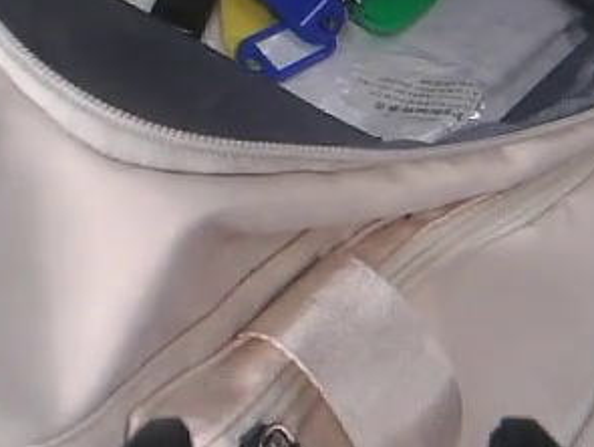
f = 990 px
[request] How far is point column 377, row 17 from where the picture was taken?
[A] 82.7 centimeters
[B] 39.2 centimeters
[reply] [B] 39.2 centimeters
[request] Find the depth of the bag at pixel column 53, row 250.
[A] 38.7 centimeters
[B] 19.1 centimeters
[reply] [B] 19.1 centimeters
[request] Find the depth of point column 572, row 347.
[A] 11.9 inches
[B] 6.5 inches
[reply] [A] 11.9 inches
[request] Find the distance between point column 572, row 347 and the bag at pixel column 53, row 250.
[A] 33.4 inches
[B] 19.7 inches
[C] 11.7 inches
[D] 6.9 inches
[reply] [D] 6.9 inches
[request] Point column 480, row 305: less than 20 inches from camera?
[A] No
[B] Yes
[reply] [B] Yes
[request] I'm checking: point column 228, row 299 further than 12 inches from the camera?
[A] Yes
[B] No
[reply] [B] No
